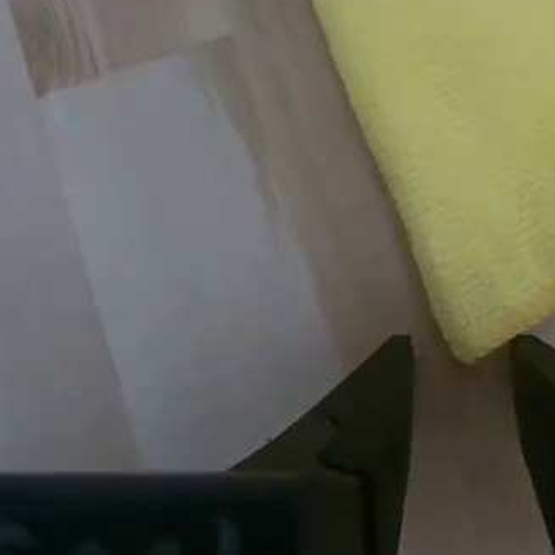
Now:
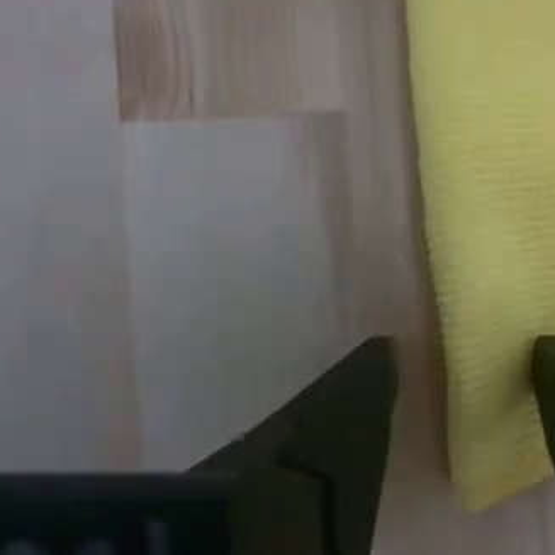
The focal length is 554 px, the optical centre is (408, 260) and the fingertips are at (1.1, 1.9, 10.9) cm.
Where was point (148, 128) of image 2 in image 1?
[62, 95]
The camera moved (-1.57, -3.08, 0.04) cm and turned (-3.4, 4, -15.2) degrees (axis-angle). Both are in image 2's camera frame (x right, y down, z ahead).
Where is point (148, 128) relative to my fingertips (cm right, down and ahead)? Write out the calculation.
In image 1: (62, 95)
Lens distortion: small
With the camera's turn undone = (62, 95) rotated by (3.4, -4, 15.2) degrees = (61, -47)
Disparity in y = -47 − 128 = -175 px
Pixels from centre = -47 − 260 = -307 px
Depth = (focal length × move down − pixels from centre × move ahead) ÷ disparity = (554 × (-3.08) − (-307) × 0.04) ÷ (-175) = (-1706.32 − (-12.28)) ÷ (-175) = -1694.04 ÷ (-175) = 9.7 cm
Right of the camera = (x − centre x) × depth ÷ focal length = (148 − 408) × 9.7 ÷ 554 = -4.6 cm
Down from the camera = (y − centre y) × depth ÷ focal length = (128 − 260) × 9.7 ÷ 554 = -2.3 cm
From the fingertips = (right, down, depth) − fingertips = (-4.6, -2.3, 9.7) − (1.1, 1.9, 10.9) = (-5.7, -4.2, -1.2) cm
Would the fingertips close on that exact spot? no
